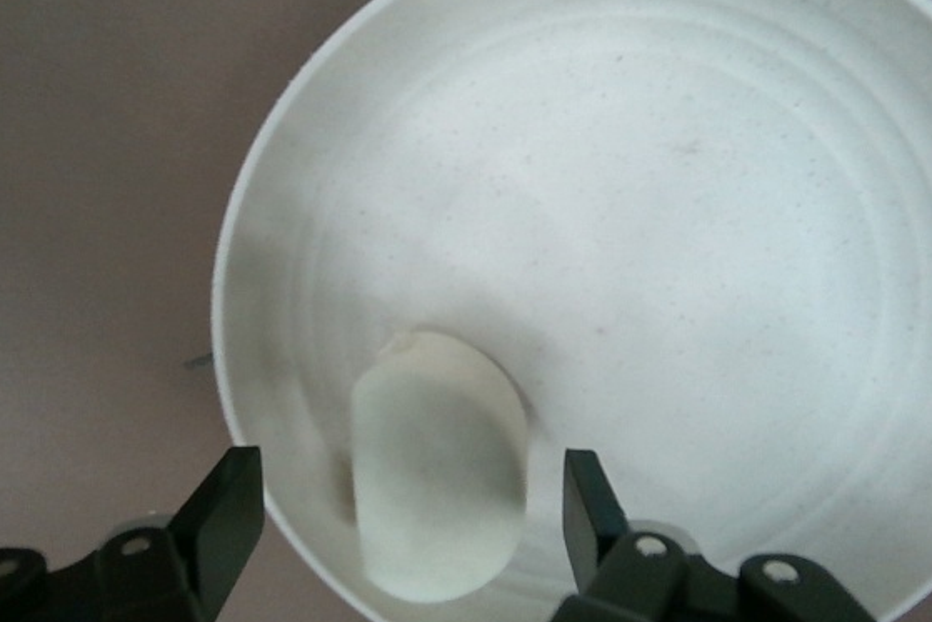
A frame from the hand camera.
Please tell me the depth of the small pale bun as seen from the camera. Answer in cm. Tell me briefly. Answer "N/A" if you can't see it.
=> Along the camera's viewing axis, the small pale bun is 16.3 cm out.
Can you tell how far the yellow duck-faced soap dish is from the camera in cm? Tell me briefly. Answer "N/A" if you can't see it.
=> N/A
